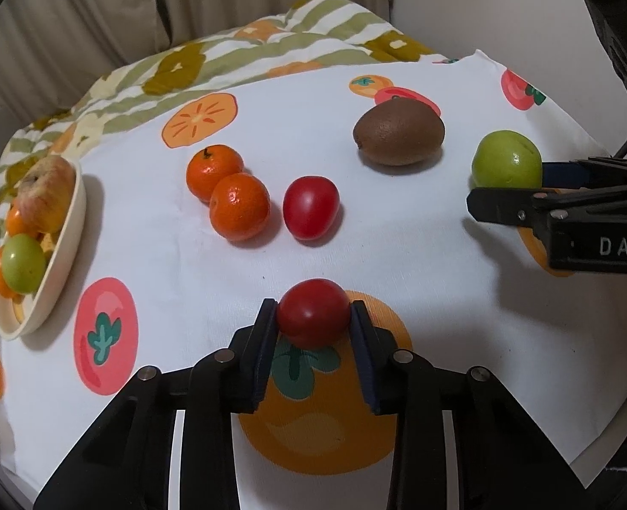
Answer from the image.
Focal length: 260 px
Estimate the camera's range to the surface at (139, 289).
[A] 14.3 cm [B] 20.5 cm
A
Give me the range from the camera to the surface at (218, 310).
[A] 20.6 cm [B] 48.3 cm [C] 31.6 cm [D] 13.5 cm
D
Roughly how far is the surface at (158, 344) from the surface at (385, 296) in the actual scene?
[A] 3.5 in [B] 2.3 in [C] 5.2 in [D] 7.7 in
C
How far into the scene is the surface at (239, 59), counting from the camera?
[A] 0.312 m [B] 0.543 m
B
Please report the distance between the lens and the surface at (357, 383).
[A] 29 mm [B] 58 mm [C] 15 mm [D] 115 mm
D
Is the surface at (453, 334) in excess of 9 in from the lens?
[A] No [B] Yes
A
